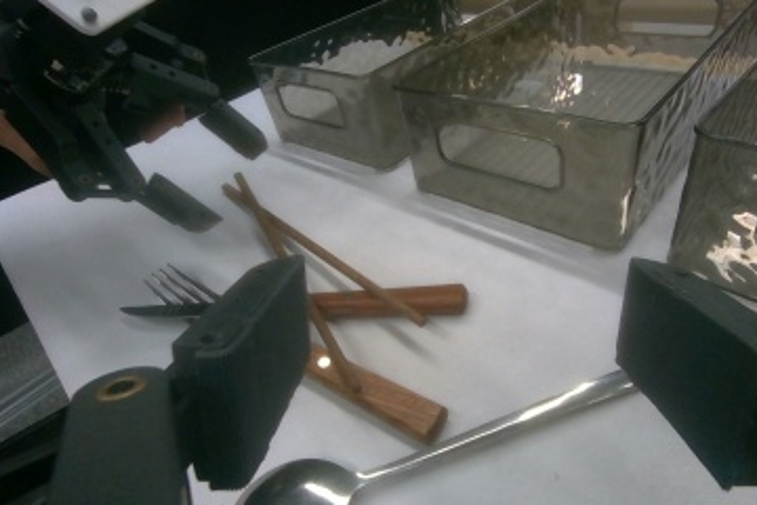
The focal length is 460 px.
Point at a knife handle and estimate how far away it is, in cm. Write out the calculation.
Location: (404, 409)
Edge pixels: (366, 407), (381, 377)
Apparent span = √((381 - 366)² + (407 - 377)²) = 34 px
True span ≈ 1.4 cm
Depth = focal length · true span / apparent span = 460 · 1.4 / 34 = 18.9 cm
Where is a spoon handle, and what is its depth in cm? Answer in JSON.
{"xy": [612, 384], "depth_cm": 19.2}
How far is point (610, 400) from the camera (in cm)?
18.7
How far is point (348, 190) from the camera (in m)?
0.347
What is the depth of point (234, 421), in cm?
6.6
